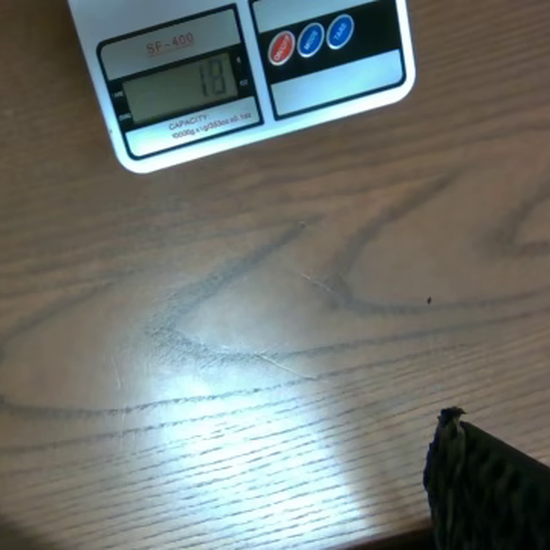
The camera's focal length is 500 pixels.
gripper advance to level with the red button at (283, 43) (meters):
0.186
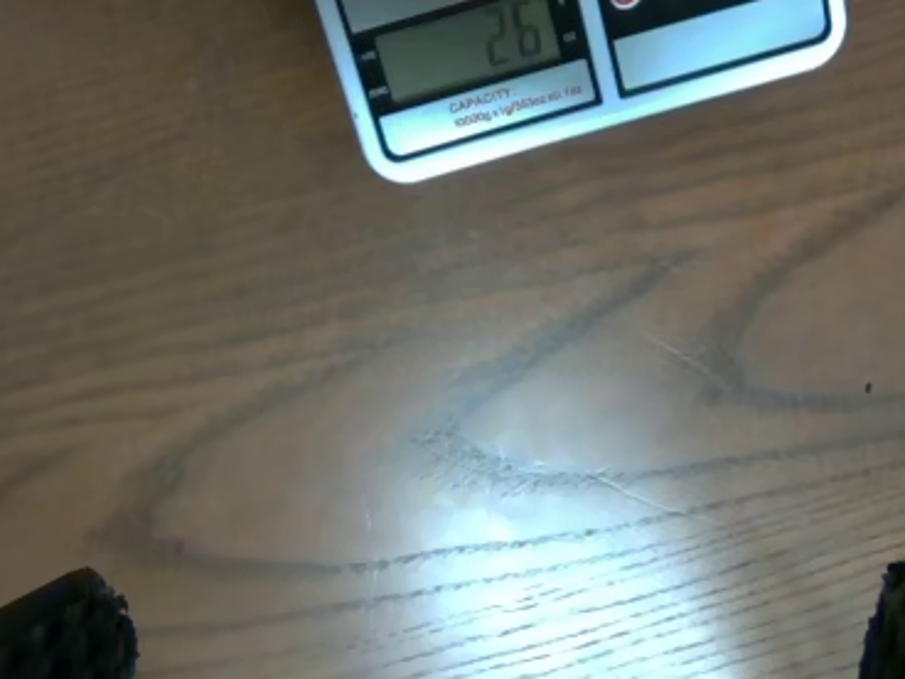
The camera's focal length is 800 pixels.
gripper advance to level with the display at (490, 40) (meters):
0.179
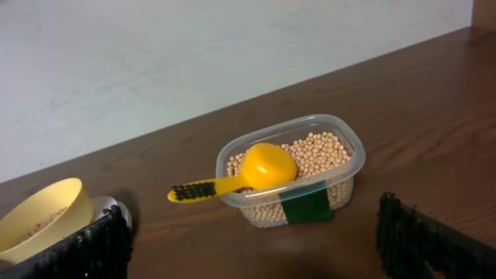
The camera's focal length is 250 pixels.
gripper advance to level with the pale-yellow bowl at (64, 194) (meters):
0.227
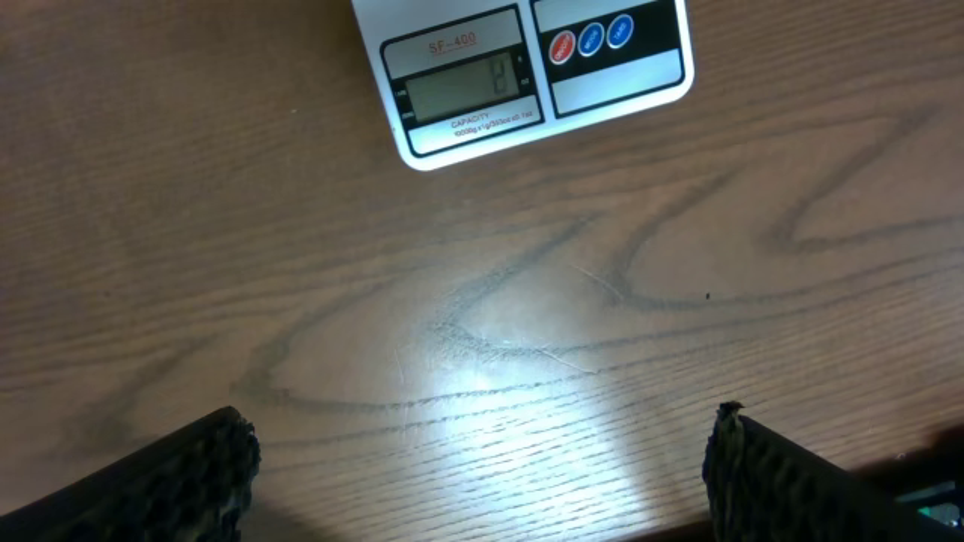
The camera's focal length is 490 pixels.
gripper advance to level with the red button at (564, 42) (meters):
0.186
